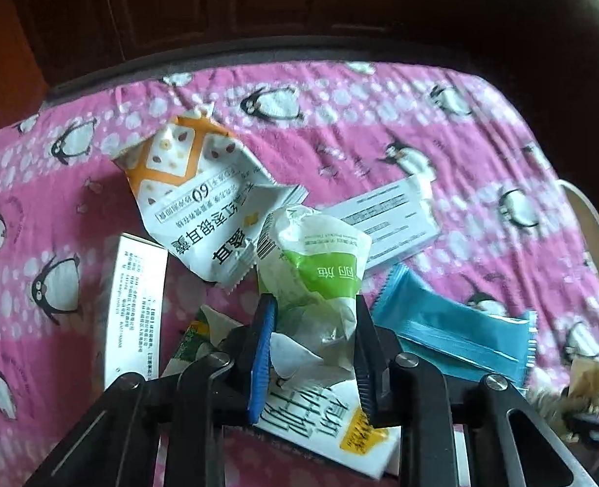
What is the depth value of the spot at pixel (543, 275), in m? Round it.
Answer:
0.20 metres
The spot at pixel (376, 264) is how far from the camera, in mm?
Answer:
175 millimetres
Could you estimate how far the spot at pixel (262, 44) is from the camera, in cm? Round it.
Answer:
103 centimetres
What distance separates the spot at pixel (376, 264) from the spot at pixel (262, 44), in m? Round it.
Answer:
1.20 metres
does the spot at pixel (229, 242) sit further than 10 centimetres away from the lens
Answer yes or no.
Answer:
Yes
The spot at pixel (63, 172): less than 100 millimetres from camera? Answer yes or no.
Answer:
No
